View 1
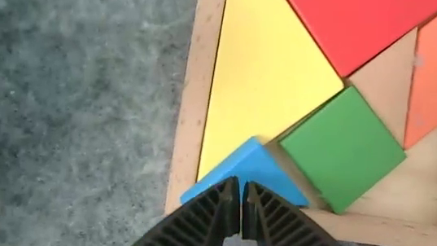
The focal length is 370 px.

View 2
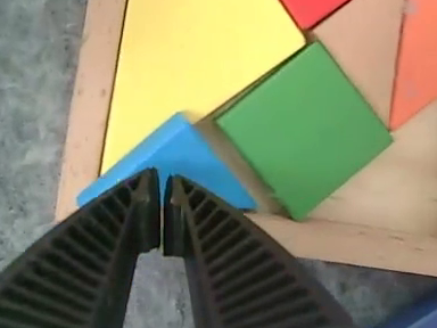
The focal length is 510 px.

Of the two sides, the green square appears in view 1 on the right.
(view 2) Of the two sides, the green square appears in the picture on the right.
